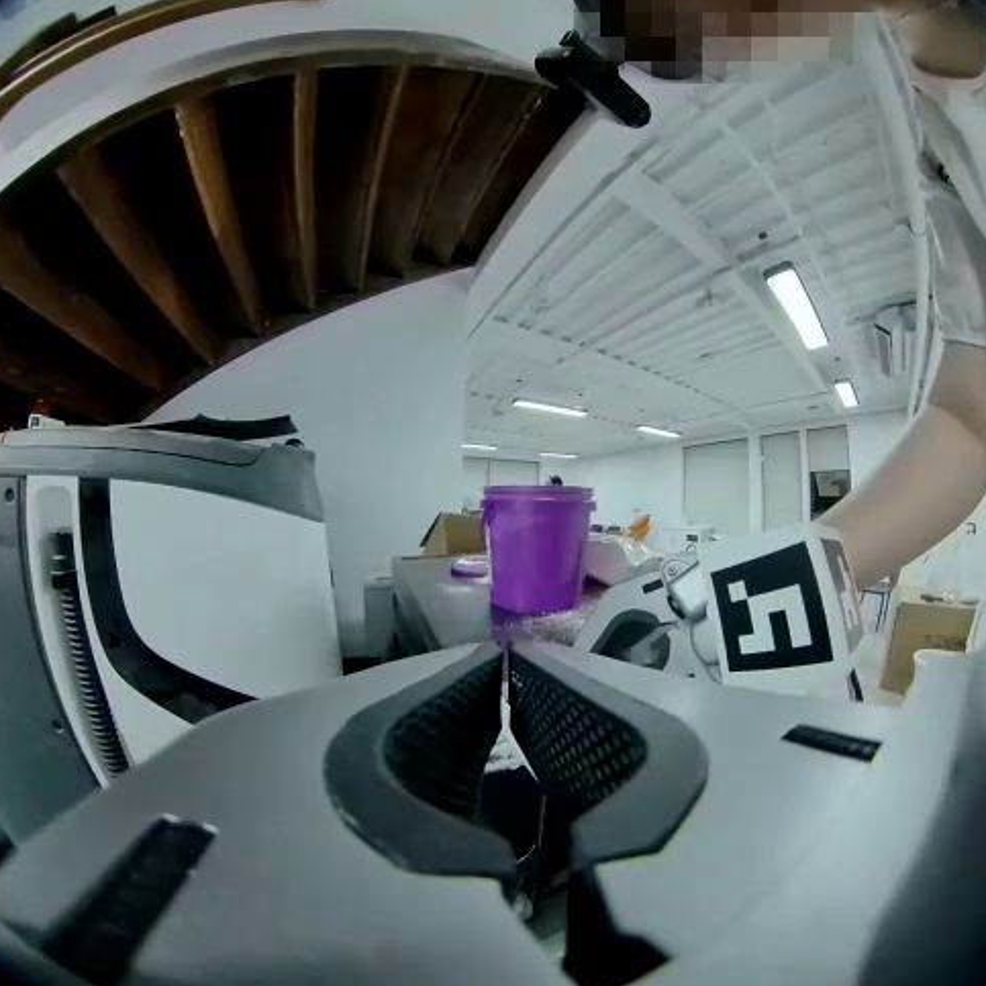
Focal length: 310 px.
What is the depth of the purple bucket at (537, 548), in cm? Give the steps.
Actual size ~ 12.8 cm
Opposite edges: (488, 550), (586, 550)
Size in the image = 586 - 488 = 98 px
Distance = focal length * actual size / size in the image = 310 * 12.8 / 98 = 40.5 cm
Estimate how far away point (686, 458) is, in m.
5.38
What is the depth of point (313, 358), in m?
1.36
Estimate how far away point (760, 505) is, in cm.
425.8
